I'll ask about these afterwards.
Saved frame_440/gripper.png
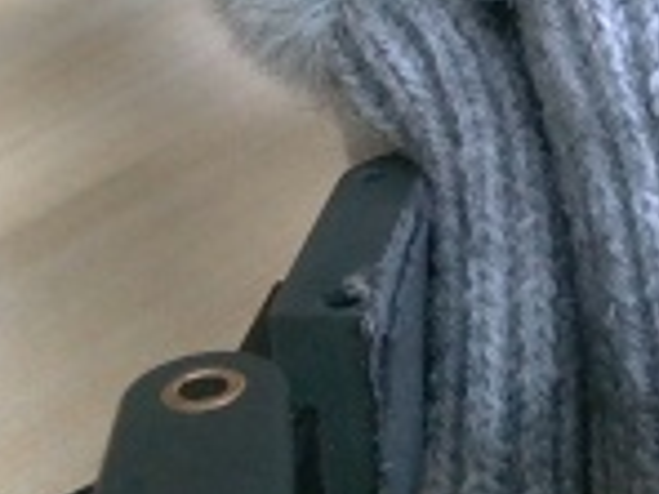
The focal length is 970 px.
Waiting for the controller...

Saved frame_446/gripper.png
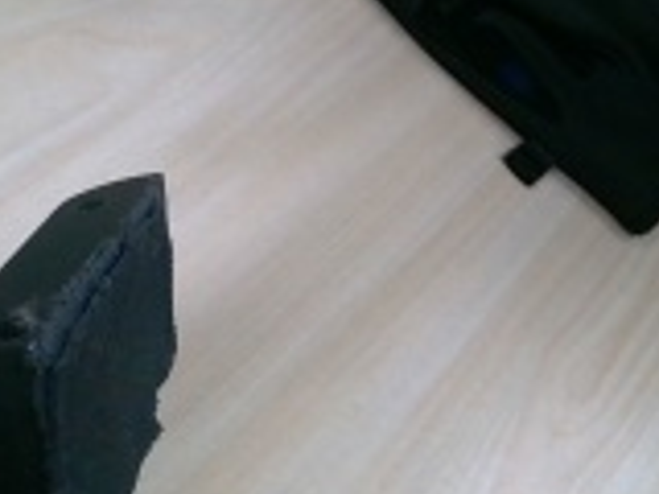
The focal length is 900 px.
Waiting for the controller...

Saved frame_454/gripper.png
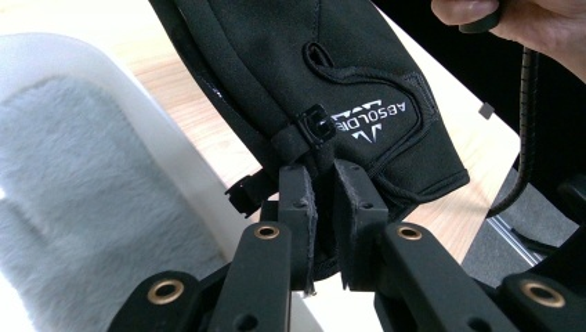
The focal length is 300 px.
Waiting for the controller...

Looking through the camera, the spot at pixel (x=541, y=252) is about 1.275 meters away.
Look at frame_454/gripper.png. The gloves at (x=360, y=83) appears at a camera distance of 0.121 meters.
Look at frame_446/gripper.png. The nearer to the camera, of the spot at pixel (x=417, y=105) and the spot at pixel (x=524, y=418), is the spot at pixel (x=524, y=418).
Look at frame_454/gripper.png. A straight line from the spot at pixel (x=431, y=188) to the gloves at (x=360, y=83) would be 0.052 meters long.
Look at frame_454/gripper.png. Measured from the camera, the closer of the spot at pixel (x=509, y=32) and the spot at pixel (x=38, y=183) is the spot at pixel (x=38, y=183).
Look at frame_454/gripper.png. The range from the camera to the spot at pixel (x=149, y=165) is 0.194 meters.
